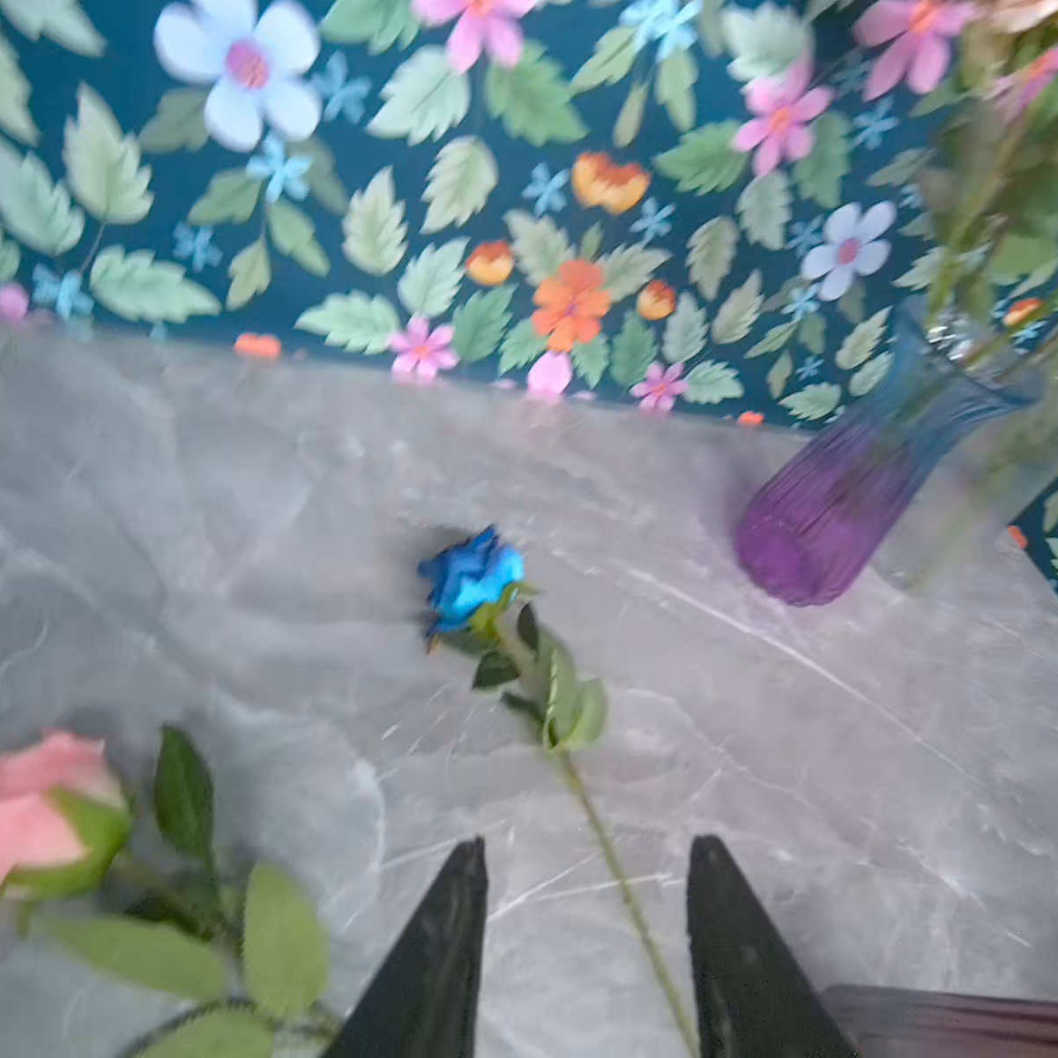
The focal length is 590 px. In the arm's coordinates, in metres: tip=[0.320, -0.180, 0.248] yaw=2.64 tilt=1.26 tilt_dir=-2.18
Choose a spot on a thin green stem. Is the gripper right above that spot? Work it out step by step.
Thin green stem: pixel (570, 773)
Going straight down, the gripper lands at: (399, 1054)
Gap right in the image ≈ 0.071 m
Gap up in the image ≈ 0.122 m
Image right, in the arm's axes = (cos(yaw), sin(yaw)) = (cos(2.64), sin(2.64)) = (-0.877, 0.481)
Image up, in the arm's axes = (-sin(yaw), cos(yaw)) = (-0.481, -0.877)
Move = gap right · image right + gap up · image up = 0.071 · (-0.877, 0.481) + 0.122 · (-0.481, -0.877) = (-0.121, -0.073) m
Target = tip + move = (0.320, -0.180) + (-0.121, -0.073) = (0.199, -0.253) m
Length of the move = √((-0.121)² + (-0.073)²) = 0.141 m
Lined up (within 0.02 m)? 0.141 ≥ 0.02, so no
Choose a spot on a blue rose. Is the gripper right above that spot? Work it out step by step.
Blue rose: pixel (471, 570)
Going straight down, the gripper lands at: (399, 1054)
Gap right in the image ≈ -0.012 m, after correcting for the viewing angle (in raw pixels, the point is right of the landing spot)
Gap up in the image ≈ 0.198 m
Image right, in the arm's axes = (cos(yaw), sin(yaw)) = (cos(2.64), sin(2.64)) = (-0.877, 0.481)
Image up, in the arm's axes = (-sin(yaw), cos(yaw)) = (-0.481, -0.877)
Move = gap right · image right + gap up · image up = -0.012 · (-0.877, 0.481) + 0.198 · (-0.481, -0.877) = (-0.085, -0.179) m
Target = tip + move = (0.320, -0.180) + (-0.085, -0.179) = (0.235, -0.359) m
Length of the move = √((-0.085)² + (-0.179)²) = 0.198 m
Lined up (within 0.02 m)? 0.198 ≥ 0.02, so no
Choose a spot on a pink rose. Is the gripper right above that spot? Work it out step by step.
Pink rose: pixel (36, 813)
Going straight down, the gripper lands at: (399, 1054)
Gap right in the image ≈ -0.154 m
Gap up in the image ≈ 0.059 m
Image right, in the arm's axes = (cos(yaw), sin(yaw)) = (cos(2.64), sin(2.64)) = (-0.877, 0.481)
Image up, in the arm's axes = (-sin(yaw), cos(yaw)) = (-0.481, -0.877)
Move = gap right · image right + gap up · image up = -0.154 · (-0.877, 0.481) + 0.059 · (-0.481, -0.877) = (0.107, -0.126) m
Target = tip + move = (0.320, -0.180) + (0.107, -0.126) = (0.427, -0.306) m
Length of the move = √(0.107² + (-0.126)²) = 0.165 m
Lined up (within 0.02 m)? 0.165 ≥ 0.02, so no
